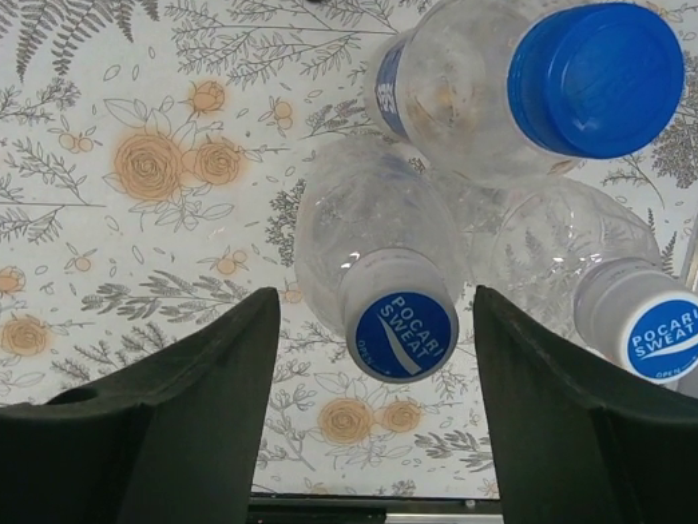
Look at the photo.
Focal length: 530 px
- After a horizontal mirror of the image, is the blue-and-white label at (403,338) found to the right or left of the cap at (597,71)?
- right
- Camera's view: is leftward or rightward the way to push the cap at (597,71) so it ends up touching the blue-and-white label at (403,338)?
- leftward
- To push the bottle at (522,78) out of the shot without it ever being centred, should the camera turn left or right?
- left
